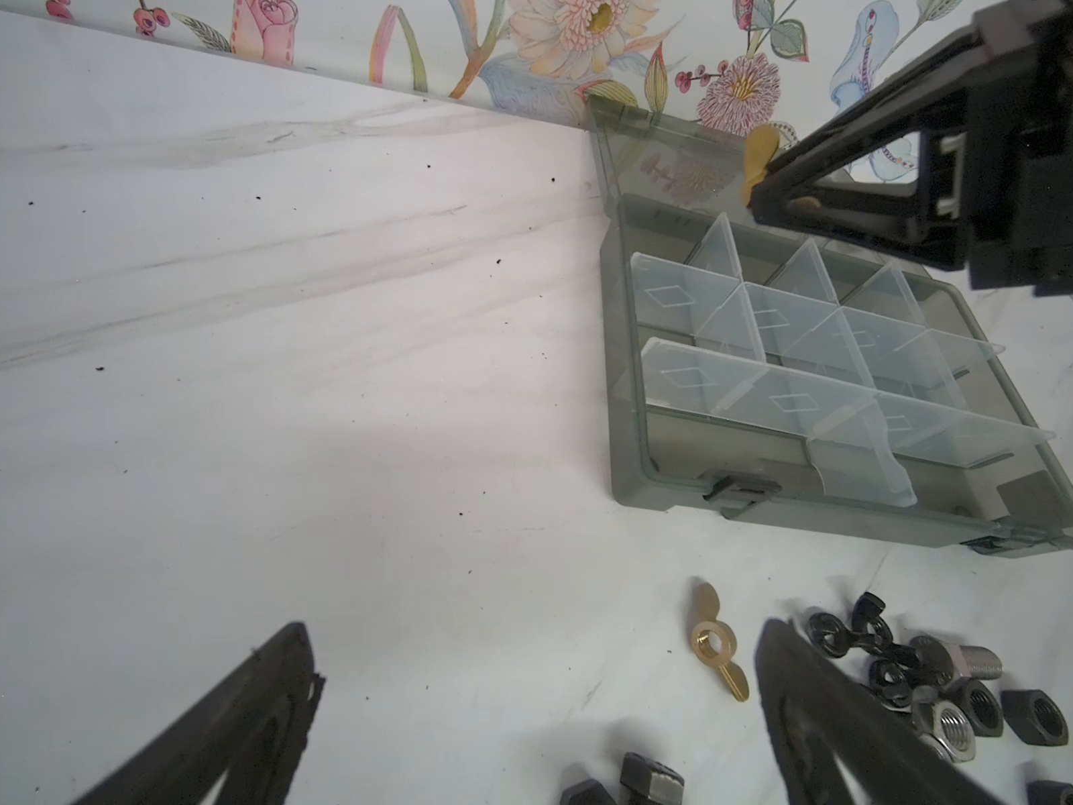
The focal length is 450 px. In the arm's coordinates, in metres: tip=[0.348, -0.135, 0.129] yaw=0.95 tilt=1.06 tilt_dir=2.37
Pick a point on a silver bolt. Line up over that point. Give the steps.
Silver bolt: at (966, 659)
Where the gripper would land: (465, 673)
Gap right in the image ≈ 0.262 m
Gap up in the image ≈ 0.008 m
Image right, in the arm's axes = (cos(yaw), sin(yaw)) = (cos(0.95), sin(0.95)) = (0.582, 0.813)
Image up, in the arm's axes = (-sin(yaw), cos(yaw)) = (-0.813, 0.582)
Move = gap right * image right + gap up * image up = 0.262 * (0.582, 0.813) + 0.008 * (-0.813, 0.582) = (0.146, 0.218) m
Goal = tip + move = (0.348, -0.135) + (0.146, 0.218) = (0.494, 0.083) m
Length of the move = sqrt(0.146^2 + 0.218^2) = 0.262 m
Lined up already (within 0.02 m)? 0.262 >= 0.02, so no
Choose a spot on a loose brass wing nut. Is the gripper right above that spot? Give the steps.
Loose brass wing nut: at (711, 636)
Where the gripper would land: (465, 673)
Gap right in the image ≈ 0.122 m
Gap up in the image ≈ 0.016 m
Image right, in the arm's axes = (cos(yaw), sin(yaw)) = (cos(0.95), sin(0.95)) = (0.582, 0.813)
Image up, in the arm's axes = (-sin(yaw), cos(yaw)) = (-0.813, 0.582)
Move = gap right * image right + gap up * image up = 0.122 * (0.582, 0.813) + 0.016 * (-0.813, 0.582) = (0.058, 0.108) m
Goal = tip + move = (0.348, -0.135) + (0.058, 0.108) = (0.406, -0.027) m
Length of the move = sqrt(0.058^2 + 0.108^2) = 0.123 m
Lined up (within 0.02 m)? 0.123 >= 0.02, so no
